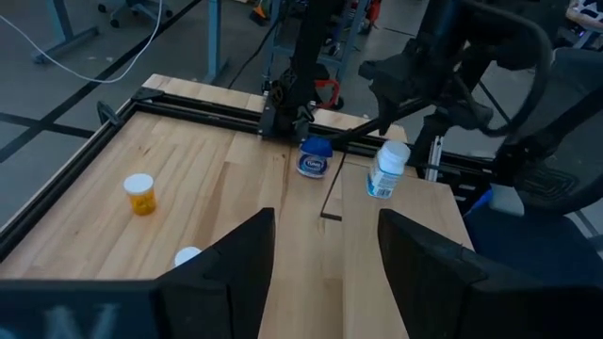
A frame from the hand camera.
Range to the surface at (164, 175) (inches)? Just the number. 24.6
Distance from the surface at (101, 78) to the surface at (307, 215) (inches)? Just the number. 102.4
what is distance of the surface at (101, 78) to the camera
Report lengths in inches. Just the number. 96.4
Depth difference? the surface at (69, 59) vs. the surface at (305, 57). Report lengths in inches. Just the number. 75.9
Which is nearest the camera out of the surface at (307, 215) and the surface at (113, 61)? surface at (307, 215)
